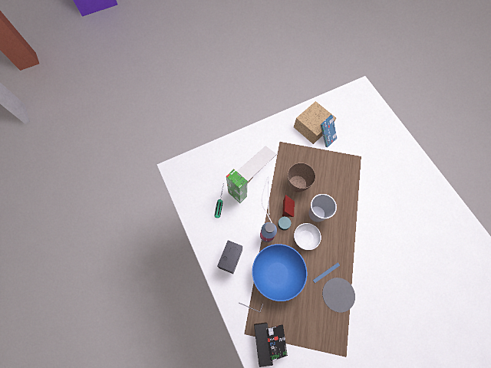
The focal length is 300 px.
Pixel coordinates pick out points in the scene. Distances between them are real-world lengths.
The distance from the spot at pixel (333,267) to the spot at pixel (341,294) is 85 mm.
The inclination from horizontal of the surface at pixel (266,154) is 13°.
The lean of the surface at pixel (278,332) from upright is 43°.
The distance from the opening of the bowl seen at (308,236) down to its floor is 31 mm.
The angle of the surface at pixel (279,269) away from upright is 90°.
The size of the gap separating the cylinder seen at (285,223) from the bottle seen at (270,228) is 23 mm.
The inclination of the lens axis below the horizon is 69°.
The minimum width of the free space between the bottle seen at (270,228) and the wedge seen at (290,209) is 62 mm.
